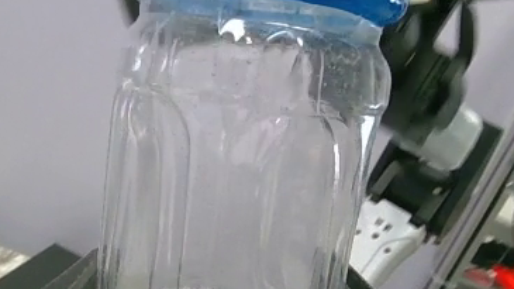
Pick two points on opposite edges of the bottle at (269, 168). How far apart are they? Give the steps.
True size ≈ 5.1 cm
Opposite edges: (108, 158), (365, 174)
Size in pixels = sqrt((365 - 108)^2 + (174 - 158)^2) = 257 px
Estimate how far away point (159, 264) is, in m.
0.104
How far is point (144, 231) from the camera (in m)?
0.105
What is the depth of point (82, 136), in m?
0.756
